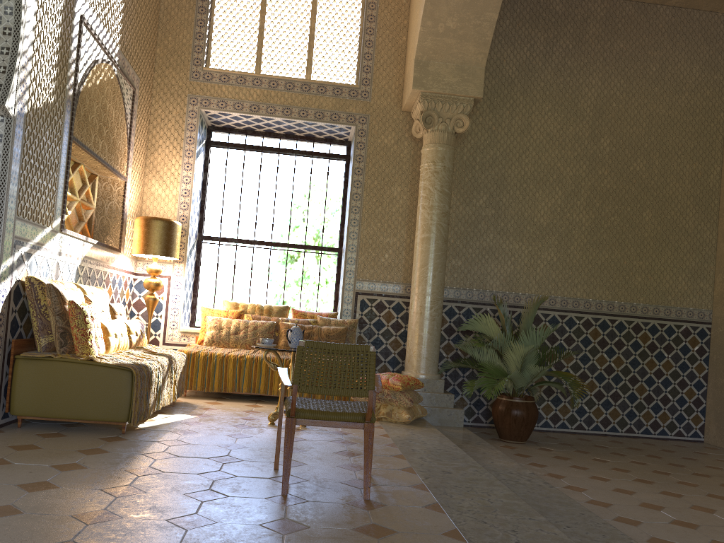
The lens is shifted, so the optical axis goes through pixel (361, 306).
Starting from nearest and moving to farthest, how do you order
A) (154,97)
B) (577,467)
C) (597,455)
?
1. (577,467)
2. (597,455)
3. (154,97)

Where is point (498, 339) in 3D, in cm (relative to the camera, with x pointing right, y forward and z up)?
(227, 1046, -56)

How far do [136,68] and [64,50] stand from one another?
117 inches

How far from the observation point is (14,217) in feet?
20.9

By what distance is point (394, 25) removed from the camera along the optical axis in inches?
457

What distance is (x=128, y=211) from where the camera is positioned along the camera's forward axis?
10291 millimetres

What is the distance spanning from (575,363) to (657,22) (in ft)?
22.3

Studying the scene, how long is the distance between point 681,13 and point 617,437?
8.27 meters

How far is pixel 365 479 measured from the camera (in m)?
4.96

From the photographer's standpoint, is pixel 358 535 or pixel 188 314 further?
pixel 188 314

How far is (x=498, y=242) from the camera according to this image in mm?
11703

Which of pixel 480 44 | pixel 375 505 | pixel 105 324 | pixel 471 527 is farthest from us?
pixel 480 44

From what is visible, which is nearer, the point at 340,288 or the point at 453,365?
the point at 453,365

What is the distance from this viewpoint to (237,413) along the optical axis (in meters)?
8.64

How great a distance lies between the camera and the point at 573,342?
38.7 feet

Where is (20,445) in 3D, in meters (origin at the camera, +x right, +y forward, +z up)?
(-3.14, 5.74, -1.28)

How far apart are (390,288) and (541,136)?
161 inches

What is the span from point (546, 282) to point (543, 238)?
83cm

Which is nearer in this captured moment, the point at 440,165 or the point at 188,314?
the point at 440,165

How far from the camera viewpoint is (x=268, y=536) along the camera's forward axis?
391cm

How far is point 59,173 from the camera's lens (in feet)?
24.3

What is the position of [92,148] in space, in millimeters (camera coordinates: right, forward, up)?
(-3612, 8404, 2126)

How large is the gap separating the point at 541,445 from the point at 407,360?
8.49 ft
